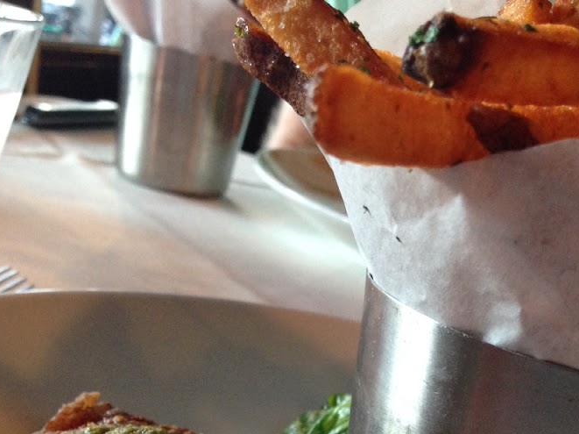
What depth does the camera see the white ceramic plate @ 303,179 at in centimetres? 72.6
Distance from camera: which is greater, the metal cup in background @ 181,117 or the crispy french fry @ 439,123? metal cup in background
closer one? the surface at 427,328 / the surface at 418,115 surface at 418,115
Report the depth value at the surface at 573,46. Report lengths in centimetres. 31.9
